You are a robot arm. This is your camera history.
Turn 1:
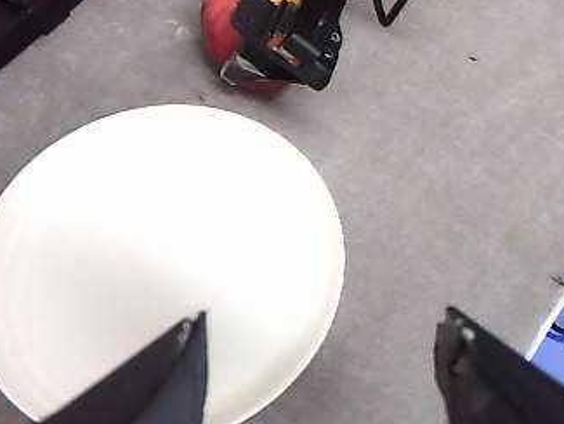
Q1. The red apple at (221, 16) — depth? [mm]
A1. 467

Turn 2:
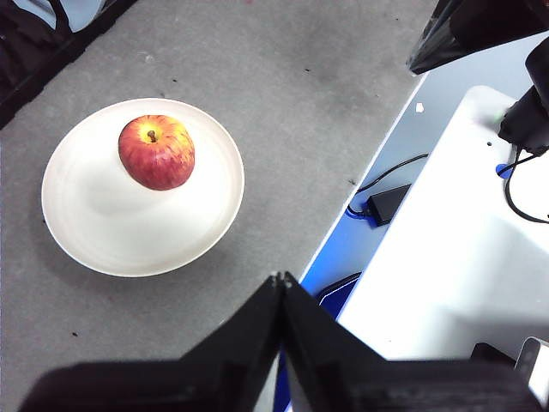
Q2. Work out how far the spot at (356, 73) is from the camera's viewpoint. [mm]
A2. 502

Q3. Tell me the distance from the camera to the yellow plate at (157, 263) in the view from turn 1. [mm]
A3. 454

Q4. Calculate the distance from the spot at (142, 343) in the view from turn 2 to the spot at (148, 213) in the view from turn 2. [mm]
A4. 129

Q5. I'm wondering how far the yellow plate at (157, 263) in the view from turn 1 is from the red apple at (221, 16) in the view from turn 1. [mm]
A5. 150

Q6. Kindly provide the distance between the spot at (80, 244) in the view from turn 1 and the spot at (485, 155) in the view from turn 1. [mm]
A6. 249

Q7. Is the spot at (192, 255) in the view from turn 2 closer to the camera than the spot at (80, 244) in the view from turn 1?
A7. yes

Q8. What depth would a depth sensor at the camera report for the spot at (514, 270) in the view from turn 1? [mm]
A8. 449

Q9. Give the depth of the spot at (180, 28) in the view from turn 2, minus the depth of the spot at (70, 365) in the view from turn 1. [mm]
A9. 82

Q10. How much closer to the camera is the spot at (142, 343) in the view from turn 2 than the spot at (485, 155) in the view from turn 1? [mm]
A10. 116

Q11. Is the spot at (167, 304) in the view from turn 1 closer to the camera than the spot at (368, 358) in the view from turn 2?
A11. no

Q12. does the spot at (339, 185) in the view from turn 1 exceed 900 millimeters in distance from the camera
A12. no

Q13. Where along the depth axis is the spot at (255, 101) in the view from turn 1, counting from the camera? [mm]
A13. 512

